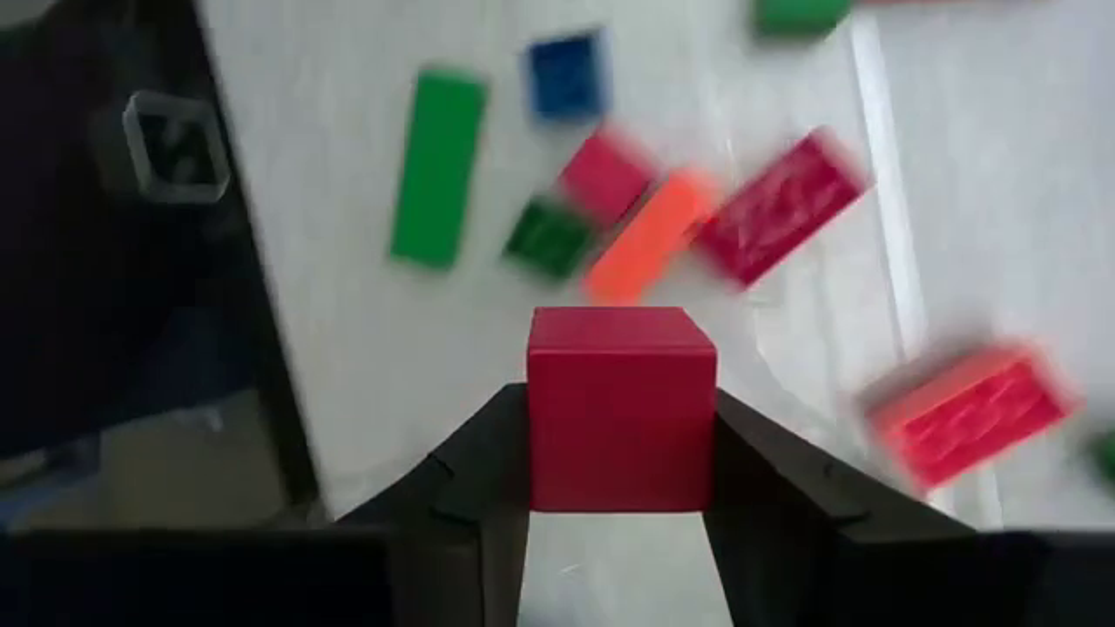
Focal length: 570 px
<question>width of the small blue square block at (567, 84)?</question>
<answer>2.8 cm</answer>
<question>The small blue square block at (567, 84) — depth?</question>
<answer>23.5 cm</answer>
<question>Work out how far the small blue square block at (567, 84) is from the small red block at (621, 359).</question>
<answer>18.1 cm</answer>
